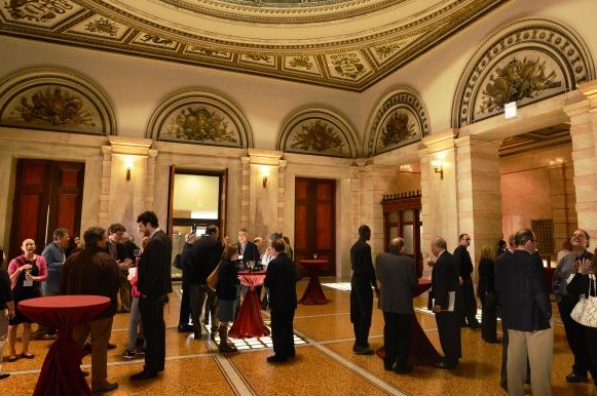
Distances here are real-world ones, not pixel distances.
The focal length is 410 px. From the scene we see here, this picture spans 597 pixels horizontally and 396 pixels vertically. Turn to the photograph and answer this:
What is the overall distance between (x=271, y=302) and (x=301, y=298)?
5120 mm

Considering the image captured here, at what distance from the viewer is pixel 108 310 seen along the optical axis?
4277mm

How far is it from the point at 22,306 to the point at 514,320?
4.19 meters

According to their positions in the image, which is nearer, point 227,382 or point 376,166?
point 227,382

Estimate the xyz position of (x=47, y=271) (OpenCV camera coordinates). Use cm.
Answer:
(-358, 104, 622)

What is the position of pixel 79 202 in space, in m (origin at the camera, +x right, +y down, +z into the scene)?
(-5.97, 0.11, 11.77)

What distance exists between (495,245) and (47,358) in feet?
30.1

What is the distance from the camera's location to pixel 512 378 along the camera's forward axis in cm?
366

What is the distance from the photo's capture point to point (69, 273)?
4.40 meters

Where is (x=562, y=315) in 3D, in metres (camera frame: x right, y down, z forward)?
(2.85, 1.27, 4.36)

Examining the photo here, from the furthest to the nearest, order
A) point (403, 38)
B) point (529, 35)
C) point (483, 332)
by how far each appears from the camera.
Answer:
point (403, 38) → point (529, 35) → point (483, 332)

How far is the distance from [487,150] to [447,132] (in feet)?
3.49

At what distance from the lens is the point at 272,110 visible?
13.6 metres

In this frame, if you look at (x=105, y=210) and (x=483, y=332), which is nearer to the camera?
(x=483, y=332)

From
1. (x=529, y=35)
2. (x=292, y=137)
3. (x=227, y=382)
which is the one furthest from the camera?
(x=292, y=137)

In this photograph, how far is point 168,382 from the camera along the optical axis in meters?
4.47

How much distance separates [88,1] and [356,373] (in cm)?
983

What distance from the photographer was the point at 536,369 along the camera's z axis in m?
3.47

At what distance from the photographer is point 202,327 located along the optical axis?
703 cm

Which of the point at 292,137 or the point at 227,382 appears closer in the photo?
the point at 227,382

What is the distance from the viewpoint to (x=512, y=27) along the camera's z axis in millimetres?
8785

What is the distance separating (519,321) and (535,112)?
6.34 m

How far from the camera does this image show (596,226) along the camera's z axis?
23.0 ft
